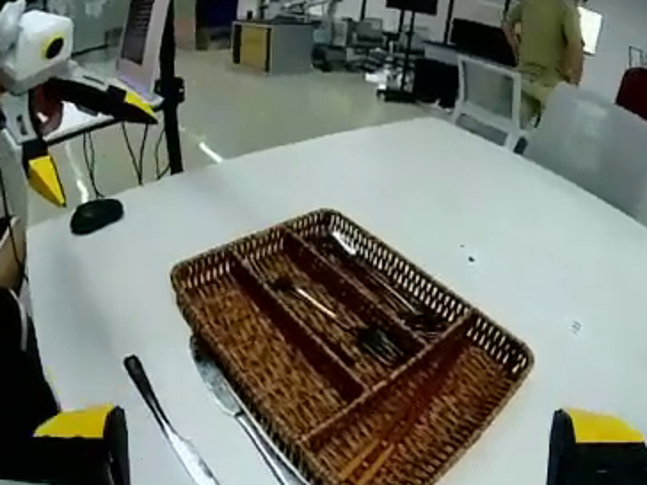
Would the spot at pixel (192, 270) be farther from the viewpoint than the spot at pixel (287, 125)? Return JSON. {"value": false}
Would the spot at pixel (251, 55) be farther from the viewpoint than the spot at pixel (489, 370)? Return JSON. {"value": true}
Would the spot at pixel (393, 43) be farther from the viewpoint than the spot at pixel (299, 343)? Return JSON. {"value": true}
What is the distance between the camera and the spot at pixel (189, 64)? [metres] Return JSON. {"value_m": 5.23}
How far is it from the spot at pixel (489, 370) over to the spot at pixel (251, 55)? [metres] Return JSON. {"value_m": 5.36}
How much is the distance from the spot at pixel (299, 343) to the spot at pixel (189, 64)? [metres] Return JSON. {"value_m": 6.05}
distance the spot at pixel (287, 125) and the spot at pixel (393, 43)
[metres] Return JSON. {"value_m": 3.05}
